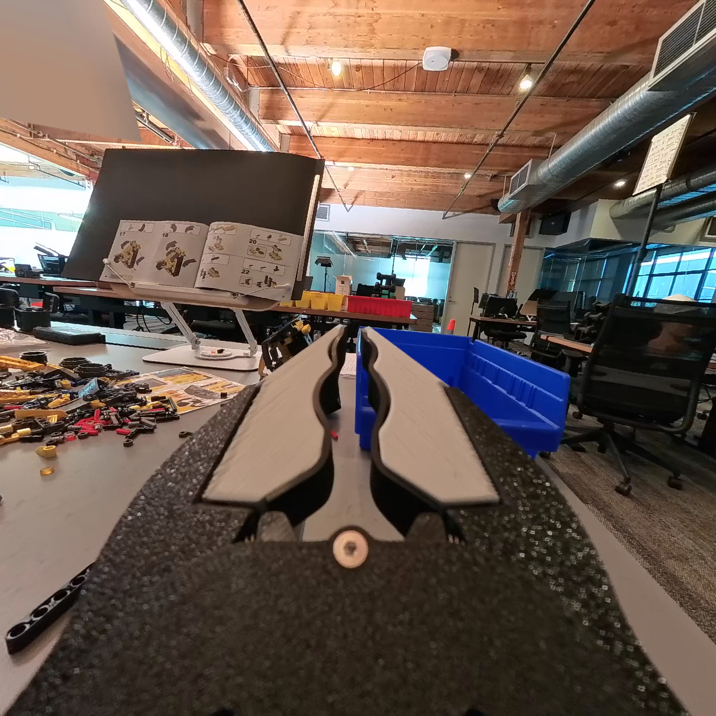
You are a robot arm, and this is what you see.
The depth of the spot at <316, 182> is 559 mm.
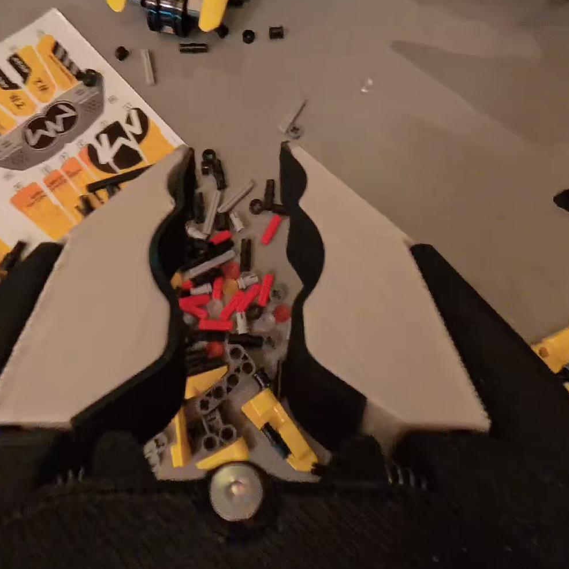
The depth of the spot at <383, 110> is 256 mm.
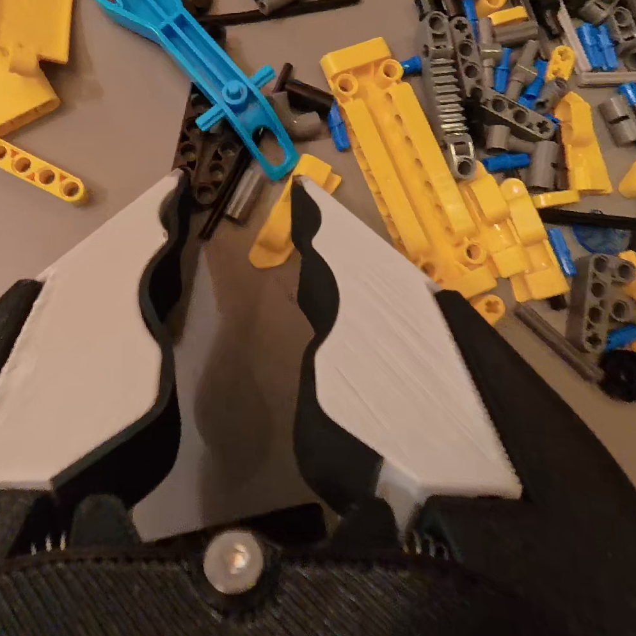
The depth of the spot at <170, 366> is 79 mm.
